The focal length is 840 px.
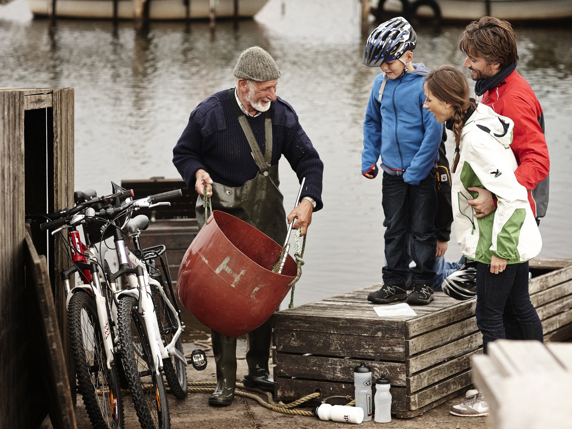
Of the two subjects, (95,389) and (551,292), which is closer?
(95,389)

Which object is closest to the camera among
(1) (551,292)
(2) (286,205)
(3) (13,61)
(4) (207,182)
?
(4) (207,182)

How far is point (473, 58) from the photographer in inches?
166

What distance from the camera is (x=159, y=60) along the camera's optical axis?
89.4 feet

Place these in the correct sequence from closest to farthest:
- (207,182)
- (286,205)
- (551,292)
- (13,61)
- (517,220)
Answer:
1. (517,220)
2. (207,182)
3. (551,292)
4. (286,205)
5. (13,61)

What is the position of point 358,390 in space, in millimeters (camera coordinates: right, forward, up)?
(372, 4329, -904)

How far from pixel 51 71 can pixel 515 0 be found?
20768 mm

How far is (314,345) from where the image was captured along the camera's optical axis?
451 centimetres

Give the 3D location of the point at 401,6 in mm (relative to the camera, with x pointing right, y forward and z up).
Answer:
(5372, 39385, 9706)

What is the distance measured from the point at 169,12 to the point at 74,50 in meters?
12.1

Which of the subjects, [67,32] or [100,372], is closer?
[100,372]

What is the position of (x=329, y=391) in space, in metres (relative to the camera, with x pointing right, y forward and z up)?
(0.24, 4.53, -0.95)

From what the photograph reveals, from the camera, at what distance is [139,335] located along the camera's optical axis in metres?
4.16

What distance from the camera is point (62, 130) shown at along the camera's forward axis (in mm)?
4252

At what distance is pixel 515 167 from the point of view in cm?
403

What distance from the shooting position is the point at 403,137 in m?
4.74

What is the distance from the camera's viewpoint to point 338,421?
4.35 m

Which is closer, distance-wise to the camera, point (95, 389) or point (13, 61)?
point (95, 389)

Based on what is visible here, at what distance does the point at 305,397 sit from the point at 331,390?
0.15 meters

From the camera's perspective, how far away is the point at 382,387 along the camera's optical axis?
4274 millimetres

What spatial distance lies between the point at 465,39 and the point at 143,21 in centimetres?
3779

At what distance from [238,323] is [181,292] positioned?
35 centimetres

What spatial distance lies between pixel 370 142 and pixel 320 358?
1304 millimetres
